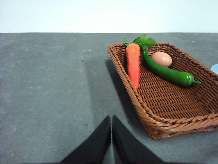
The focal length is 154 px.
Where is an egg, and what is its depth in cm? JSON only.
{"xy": [161, 58], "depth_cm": 41.0}
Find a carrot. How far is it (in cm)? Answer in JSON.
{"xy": [133, 65], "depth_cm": 36.4}
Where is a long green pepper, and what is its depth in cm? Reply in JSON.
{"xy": [167, 72], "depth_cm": 37.0}
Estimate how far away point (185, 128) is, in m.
0.20
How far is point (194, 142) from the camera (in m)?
0.25
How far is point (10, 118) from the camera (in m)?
0.27
